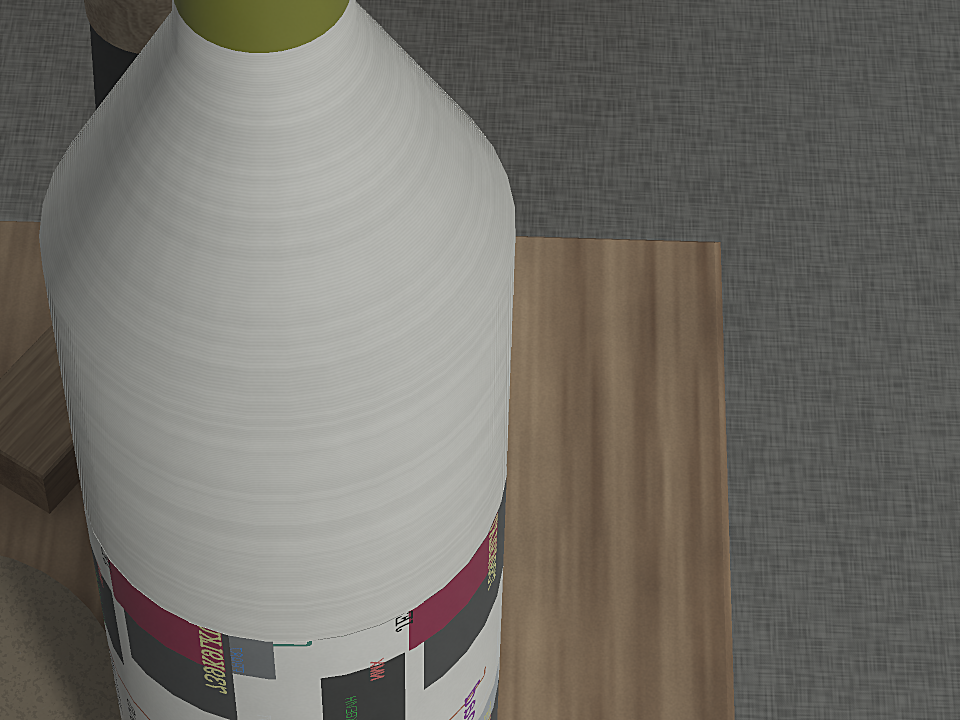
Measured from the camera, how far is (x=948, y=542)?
189.2 centimetres

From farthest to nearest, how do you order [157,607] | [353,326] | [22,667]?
[22,667] > [157,607] > [353,326]

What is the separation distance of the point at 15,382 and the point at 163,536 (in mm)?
235

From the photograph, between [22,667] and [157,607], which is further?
[22,667]

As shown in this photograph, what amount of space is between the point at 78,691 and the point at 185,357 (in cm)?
25.0

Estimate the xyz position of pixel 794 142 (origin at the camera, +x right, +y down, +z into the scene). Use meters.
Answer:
(0.228, -0.158, 2.093)

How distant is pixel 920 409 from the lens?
76.95 inches

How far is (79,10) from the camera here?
7.087ft

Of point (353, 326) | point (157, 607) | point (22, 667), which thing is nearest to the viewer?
point (353, 326)

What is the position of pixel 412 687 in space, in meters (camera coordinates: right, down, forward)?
(-0.014, 0.068, 0.599)

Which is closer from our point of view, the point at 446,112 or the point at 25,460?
the point at 446,112

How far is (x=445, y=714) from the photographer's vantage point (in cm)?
62.0

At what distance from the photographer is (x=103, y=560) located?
587 millimetres

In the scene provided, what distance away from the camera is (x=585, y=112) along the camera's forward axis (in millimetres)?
2108

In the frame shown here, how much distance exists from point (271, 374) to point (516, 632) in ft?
0.857

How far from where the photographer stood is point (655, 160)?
2.081m

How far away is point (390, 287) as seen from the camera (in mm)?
503

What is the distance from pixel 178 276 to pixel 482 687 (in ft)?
0.556

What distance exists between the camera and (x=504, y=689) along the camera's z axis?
0.741 m

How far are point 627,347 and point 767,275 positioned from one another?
1.226 m

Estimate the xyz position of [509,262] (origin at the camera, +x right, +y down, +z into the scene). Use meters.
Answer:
(0.005, -0.018, 0.528)

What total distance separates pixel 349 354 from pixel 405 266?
0.018m

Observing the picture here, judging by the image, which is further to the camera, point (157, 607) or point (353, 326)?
point (157, 607)
